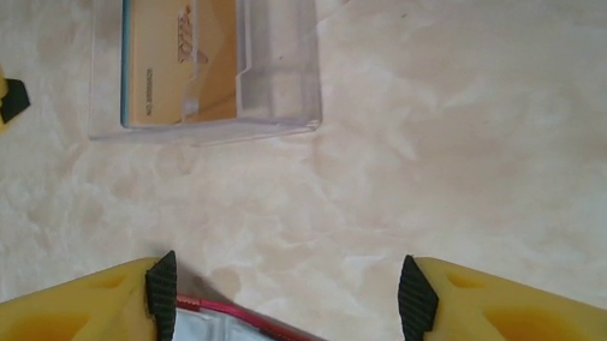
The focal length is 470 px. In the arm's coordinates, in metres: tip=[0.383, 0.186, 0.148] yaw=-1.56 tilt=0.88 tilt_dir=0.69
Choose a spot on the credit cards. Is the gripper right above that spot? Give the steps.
Credit cards: at (170, 49)
Where the gripper would land: (479, 233)
Offset right in the image ≈ -0.125 m
Offset up in the image ≈ 0.088 m
Image right, in the arm's axes = (cos(yaw), sin(yaw)) = (cos(-1.56), sin(-1.56)) = (0.011, -1.000)
Image up, in the arm's axes = (-sin(yaw), cos(yaw)) = (1.000, 0.011)
Move = offset right × image right + offset up × image up = -0.125 × (0.011, -1.000) + 0.088 × (1.000, 0.011) = (0.087, 0.126) m
New position = tip + move = (0.383, 0.186) + (0.087, 0.126) = (0.470, 0.312) m
Length of the move = √(0.087² + 0.126²) = 0.153 m
Lined up (within 0.02 m)? 0.153 ≥ 0.02, so no
